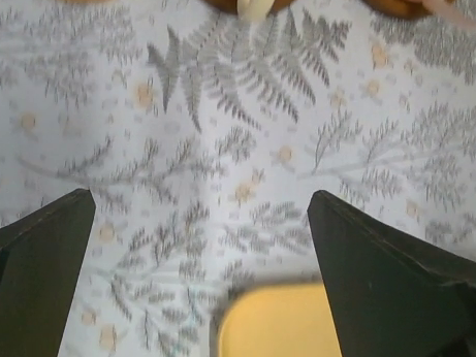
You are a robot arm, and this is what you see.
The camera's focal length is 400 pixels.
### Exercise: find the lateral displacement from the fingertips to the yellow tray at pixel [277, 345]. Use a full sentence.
To be in line with the yellow tray, the fingertips should slide 4.9 cm right.

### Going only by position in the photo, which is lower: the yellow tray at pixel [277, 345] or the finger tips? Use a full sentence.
In the photo, the yellow tray at pixel [277, 345] appears lower than the finger tips.

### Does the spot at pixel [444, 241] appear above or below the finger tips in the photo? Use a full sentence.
The spot at pixel [444, 241] appears below the finger tips in the photo.

